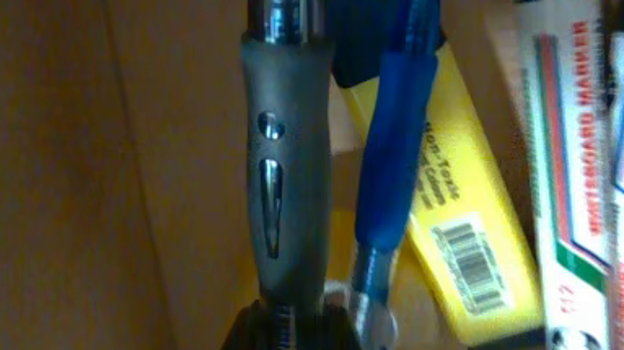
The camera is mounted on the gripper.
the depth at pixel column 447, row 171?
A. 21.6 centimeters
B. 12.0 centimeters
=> B.
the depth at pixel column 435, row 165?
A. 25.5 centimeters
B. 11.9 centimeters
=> B.
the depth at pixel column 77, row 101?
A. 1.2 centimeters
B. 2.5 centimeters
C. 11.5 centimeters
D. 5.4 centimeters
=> C.
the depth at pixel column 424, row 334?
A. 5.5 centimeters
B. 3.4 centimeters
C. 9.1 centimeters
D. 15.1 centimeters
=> D.
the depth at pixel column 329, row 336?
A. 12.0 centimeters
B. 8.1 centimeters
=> B.
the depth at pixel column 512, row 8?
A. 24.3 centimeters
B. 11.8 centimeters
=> B.
